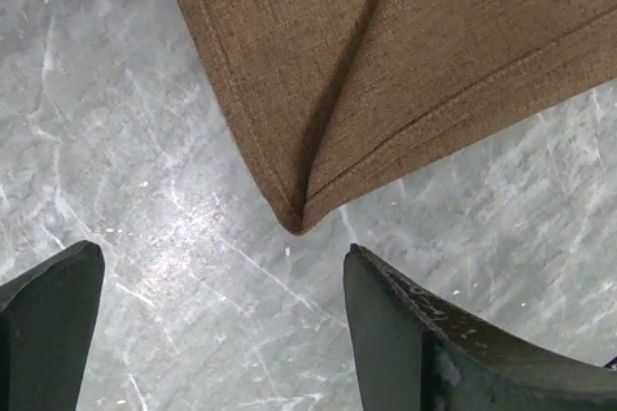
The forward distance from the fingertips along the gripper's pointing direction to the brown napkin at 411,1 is 0.12 m.
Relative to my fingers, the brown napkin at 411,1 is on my right.
